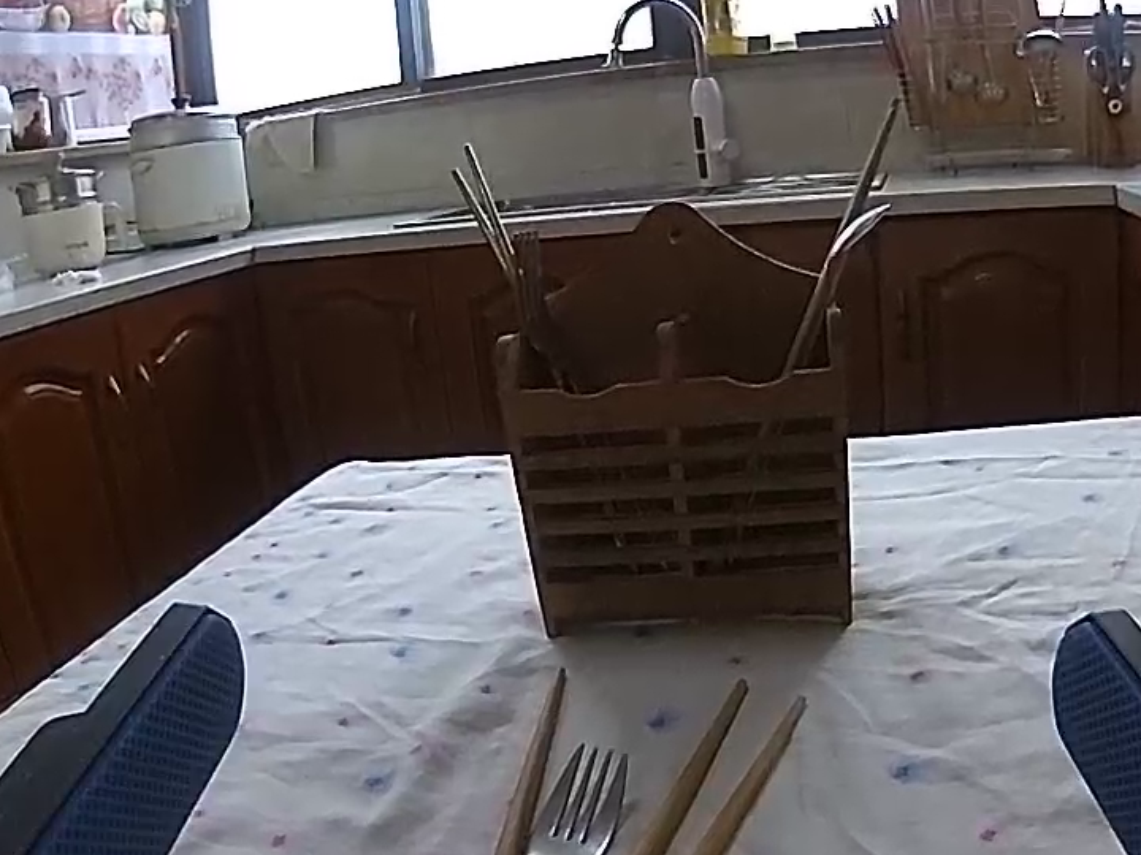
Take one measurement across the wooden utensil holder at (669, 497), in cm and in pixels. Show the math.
Actual size ≈ 13.1 cm
Edge pixels: (518, 492), (847, 465)
Size in pixels = √((847 - 518)² + (492 - 465)²) = 330 px
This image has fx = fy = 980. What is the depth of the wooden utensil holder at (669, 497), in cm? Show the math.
Depth = focal length × actual size / size in pixels = 980 × 13.1 / 330 = 38.9 cm
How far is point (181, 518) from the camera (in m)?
1.327
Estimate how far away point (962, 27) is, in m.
1.513
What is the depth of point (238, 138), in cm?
181.3
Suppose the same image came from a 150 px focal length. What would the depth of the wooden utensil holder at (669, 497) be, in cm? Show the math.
Depth = focal length × actual size / size in pixels = 150 × 13.1 / 330 = 6.0 cm
